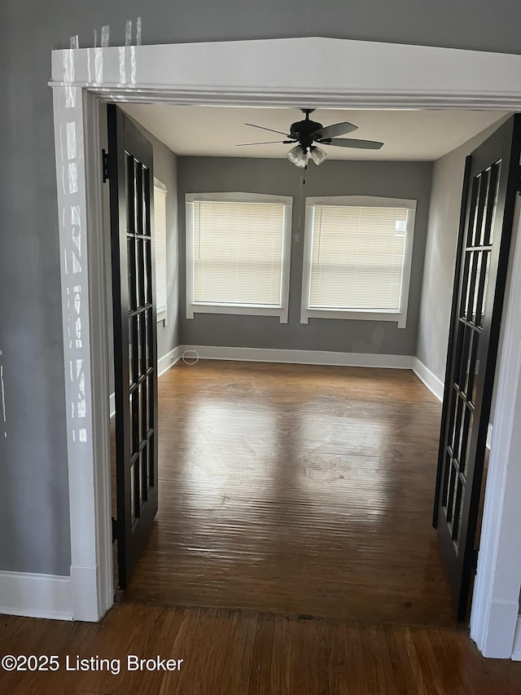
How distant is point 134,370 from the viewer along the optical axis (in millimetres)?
2279

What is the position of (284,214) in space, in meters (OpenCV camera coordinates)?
(0.32, -1.78, 6.56)

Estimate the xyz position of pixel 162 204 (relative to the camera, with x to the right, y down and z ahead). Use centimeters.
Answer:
(-118, -172, 588)

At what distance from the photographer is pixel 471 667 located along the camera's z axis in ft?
6.22

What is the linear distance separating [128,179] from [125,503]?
1.41m

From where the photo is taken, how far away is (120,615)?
210 centimetres

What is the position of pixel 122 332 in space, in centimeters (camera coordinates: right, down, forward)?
(-57, -6, 204)

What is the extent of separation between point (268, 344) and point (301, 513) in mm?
4085

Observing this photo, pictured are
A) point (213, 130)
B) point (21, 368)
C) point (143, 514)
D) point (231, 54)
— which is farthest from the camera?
point (213, 130)

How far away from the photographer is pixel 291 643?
1.99 metres

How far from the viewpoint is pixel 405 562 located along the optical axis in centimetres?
256

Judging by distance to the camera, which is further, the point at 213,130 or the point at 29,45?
the point at 213,130

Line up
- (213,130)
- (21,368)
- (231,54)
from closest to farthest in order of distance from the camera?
(231,54), (21,368), (213,130)

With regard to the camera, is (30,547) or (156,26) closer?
(156,26)

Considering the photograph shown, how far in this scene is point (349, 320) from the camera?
6.75m

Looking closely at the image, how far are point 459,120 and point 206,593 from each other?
4268mm

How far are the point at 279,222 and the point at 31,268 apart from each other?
200 inches

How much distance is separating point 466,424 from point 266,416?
108 inches

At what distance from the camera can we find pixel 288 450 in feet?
13.1

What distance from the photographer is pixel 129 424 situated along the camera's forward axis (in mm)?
2211

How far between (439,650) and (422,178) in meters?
5.71

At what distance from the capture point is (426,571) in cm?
249

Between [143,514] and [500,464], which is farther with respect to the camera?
[143,514]
